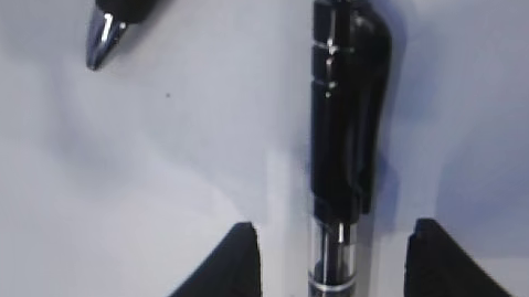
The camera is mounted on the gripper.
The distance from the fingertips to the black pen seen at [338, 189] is 1.2 centimeters.
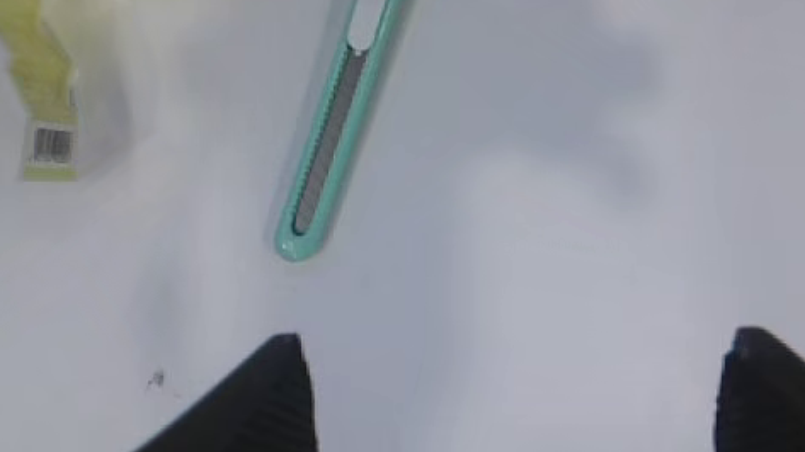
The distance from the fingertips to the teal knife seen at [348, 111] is 18.4 centimeters.
